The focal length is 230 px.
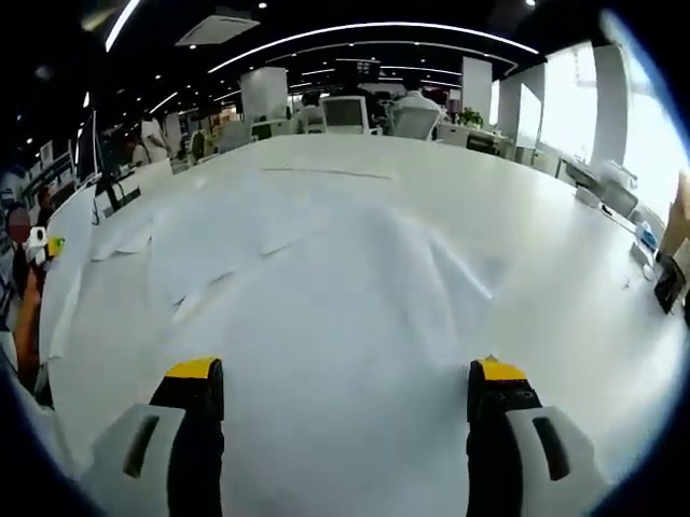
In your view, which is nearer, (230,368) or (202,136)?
(230,368)

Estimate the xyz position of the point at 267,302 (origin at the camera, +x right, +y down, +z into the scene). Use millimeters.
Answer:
(-57, 30, 158)

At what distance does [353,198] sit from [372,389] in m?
0.246

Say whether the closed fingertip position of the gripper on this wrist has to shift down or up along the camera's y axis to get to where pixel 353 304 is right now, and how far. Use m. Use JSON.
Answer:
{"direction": "up", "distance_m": 0.026}

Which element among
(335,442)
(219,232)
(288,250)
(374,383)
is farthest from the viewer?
(219,232)

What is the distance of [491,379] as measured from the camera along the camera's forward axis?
6.9 centimetres

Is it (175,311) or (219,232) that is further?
(219,232)

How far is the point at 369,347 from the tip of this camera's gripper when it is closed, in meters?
0.005

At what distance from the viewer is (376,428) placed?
8.9 cm

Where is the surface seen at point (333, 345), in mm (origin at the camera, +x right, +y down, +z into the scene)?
(-7, 50, 130)

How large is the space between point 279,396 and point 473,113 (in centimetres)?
364.7

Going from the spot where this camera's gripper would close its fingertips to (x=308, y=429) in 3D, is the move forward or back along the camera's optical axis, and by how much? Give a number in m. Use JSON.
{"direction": "back", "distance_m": 0.038}

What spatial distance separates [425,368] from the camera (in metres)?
0.114

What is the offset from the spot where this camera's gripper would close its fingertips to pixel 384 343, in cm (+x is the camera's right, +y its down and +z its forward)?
(1.2, -0.6, 0.2)

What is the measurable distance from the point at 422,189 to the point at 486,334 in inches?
10.31

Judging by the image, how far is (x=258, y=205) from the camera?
0.297 meters

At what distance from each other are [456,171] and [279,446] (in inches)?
20.87

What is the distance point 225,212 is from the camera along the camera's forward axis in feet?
0.940

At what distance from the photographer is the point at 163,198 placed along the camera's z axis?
0.399m

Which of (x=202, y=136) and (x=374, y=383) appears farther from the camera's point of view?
(x=202, y=136)

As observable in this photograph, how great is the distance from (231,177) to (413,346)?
49.3 cm

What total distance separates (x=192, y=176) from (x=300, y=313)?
0.638 metres

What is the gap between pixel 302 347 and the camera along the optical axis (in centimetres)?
12.9

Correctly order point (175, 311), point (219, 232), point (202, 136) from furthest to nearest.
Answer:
point (202, 136)
point (219, 232)
point (175, 311)

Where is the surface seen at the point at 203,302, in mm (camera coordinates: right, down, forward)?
(-115, 33, 156)

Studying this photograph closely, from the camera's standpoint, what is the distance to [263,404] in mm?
99

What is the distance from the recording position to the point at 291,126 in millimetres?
2965
